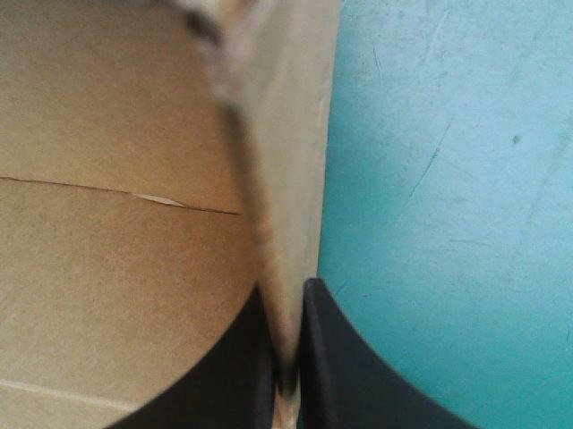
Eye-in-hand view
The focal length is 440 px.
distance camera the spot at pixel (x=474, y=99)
I'd say 21.1 centimetres.

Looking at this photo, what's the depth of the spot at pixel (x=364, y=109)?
Somewhere near 21.8 centimetres.

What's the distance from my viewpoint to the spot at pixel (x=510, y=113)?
Estimated at 20.9 centimetres.

